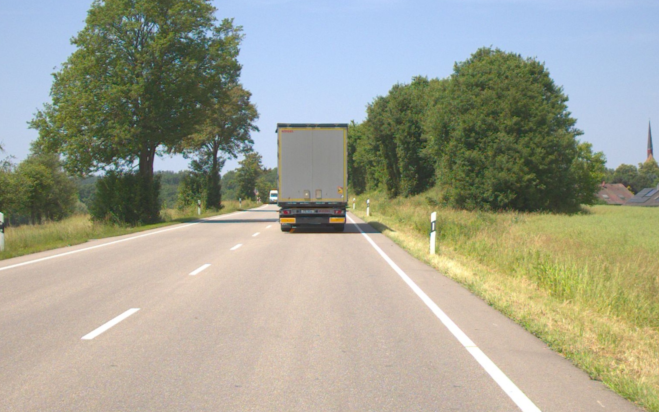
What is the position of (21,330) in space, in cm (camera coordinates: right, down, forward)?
(-337, 135, 1631)

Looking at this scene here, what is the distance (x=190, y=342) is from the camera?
1505cm

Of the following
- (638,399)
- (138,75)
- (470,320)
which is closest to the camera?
(638,399)

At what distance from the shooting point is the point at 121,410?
34.1 feet

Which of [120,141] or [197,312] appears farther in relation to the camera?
[120,141]

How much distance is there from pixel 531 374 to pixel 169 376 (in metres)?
3.04

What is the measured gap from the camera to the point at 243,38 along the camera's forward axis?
77.1 m

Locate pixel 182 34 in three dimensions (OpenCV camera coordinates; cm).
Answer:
(-718, -835, 7296)

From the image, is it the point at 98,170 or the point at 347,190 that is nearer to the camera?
the point at 347,190

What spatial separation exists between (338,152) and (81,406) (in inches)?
1685

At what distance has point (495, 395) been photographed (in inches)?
445

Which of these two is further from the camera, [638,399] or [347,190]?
[347,190]

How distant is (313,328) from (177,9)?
2366 inches

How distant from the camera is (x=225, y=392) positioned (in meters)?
11.3

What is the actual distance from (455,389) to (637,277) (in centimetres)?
1301

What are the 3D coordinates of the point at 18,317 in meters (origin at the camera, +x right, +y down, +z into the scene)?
(-3.72, 1.33, 17.85)

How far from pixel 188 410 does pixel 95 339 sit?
4.99 metres

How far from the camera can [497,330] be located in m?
16.5

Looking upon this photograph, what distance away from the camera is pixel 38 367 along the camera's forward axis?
12896 millimetres

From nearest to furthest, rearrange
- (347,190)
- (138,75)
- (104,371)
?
(104,371) → (347,190) → (138,75)

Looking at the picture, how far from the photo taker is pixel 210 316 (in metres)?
18.0

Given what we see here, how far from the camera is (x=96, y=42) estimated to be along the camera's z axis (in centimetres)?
7648

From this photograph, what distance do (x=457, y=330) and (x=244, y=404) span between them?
601 centimetres
